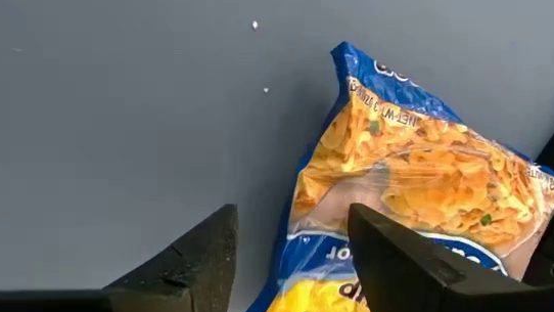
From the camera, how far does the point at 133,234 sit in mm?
113

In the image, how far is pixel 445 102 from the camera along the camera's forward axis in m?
0.14

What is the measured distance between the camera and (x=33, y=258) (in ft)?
0.34

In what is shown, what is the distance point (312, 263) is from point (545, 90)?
14.2cm

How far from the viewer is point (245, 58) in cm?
10.7

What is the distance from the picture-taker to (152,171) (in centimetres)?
10.8

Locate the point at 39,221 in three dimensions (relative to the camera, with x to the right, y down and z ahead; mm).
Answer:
(-75, 21, 101)

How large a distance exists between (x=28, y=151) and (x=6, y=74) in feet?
0.07

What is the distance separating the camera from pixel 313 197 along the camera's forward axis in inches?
3.95

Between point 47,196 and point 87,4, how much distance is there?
58 mm

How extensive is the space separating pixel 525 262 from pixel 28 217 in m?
0.18

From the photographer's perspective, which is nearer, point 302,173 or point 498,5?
point 302,173

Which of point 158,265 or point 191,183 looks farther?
point 191,183

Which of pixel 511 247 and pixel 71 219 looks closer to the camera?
pixel 71 219

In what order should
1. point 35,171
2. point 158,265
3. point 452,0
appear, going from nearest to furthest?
point 158,265 → point 35,171 → point 452,0

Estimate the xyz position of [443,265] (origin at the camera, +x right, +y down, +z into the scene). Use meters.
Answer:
(0.033, 0.022, 0.065)

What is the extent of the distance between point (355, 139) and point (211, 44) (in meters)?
0.05

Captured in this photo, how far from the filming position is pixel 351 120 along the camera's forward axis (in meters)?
0.09

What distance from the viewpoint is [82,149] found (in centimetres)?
9.9

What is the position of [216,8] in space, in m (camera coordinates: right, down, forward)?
(-0.018, -0.044, 0.099)

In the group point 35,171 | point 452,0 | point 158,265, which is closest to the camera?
point 158,265

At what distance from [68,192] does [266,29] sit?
0.264ft

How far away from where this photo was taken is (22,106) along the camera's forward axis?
90 mm
